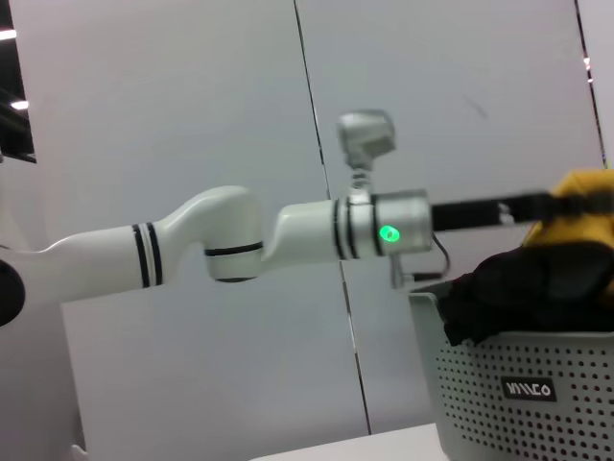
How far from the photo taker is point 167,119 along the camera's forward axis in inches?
32.43

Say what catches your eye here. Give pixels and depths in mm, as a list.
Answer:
- towel [576,225]: 525 mm
- box [522,395]: 548 mm

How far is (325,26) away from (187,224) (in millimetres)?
454

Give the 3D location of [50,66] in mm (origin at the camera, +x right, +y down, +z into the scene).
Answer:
(-367, -231, 819)

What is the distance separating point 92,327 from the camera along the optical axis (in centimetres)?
80.9

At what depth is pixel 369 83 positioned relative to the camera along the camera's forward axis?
84.2 cm

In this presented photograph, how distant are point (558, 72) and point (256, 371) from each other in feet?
2.029

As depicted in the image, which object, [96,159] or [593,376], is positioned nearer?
[593,376]

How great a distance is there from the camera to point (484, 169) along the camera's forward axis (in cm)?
85.8

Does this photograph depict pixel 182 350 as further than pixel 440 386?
Yes

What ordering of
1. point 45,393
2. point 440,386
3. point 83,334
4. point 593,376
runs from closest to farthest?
point 593,376 → point 440,386 → point 83,334 → point 45,393

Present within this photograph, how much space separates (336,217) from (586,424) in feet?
0.909

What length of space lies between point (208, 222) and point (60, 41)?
47.6cm

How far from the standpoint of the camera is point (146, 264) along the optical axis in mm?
494

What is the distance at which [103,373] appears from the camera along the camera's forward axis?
0.807m

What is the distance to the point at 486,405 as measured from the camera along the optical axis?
1.921 ft

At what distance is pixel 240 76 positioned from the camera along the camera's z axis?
0.831m

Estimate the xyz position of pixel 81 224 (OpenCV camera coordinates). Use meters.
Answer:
(-0.322, -0.011, 0.812)
